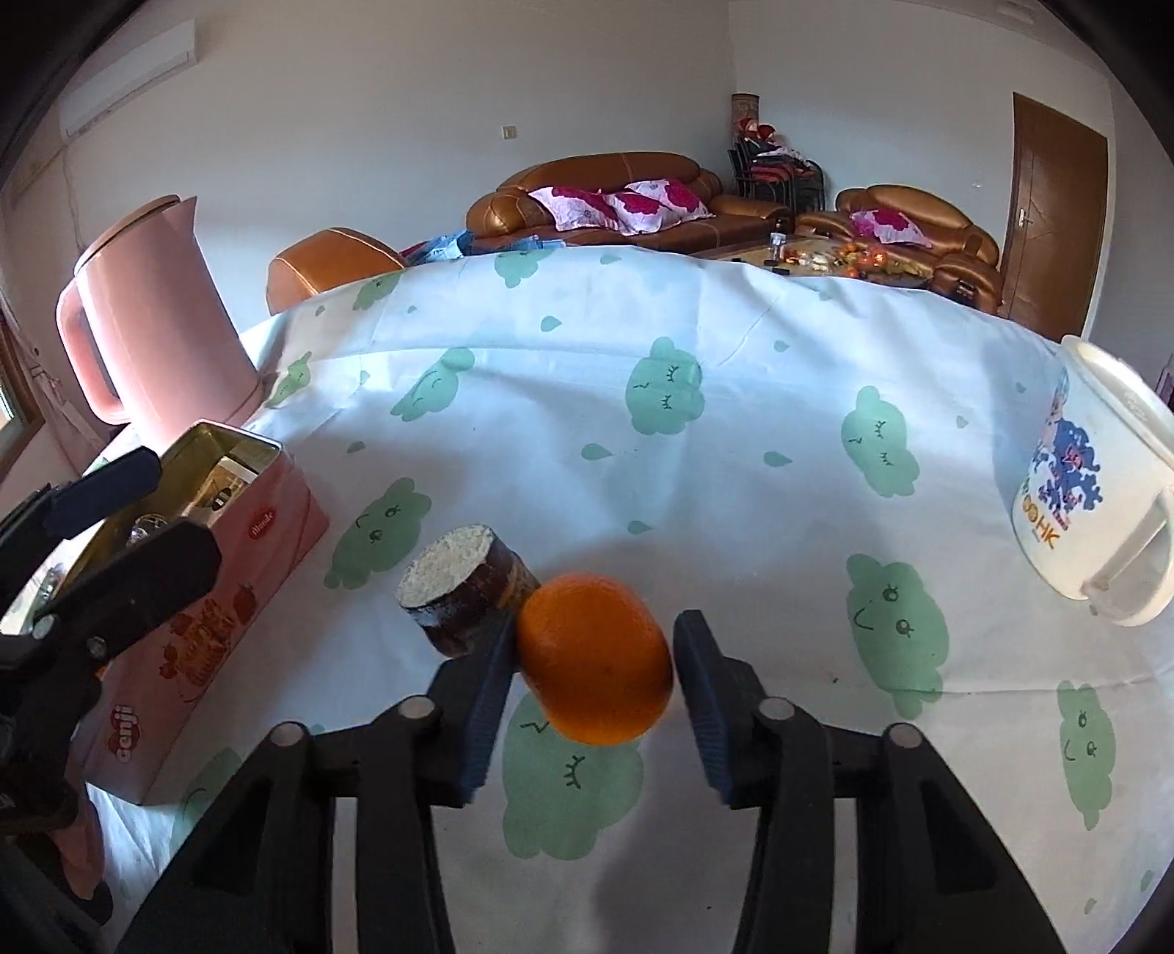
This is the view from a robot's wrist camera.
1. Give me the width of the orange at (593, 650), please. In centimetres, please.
About 3.4 centimetres.
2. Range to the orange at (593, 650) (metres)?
It's 0.099 metres away.
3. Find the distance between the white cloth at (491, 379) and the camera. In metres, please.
About 0.260 metres from the camera.
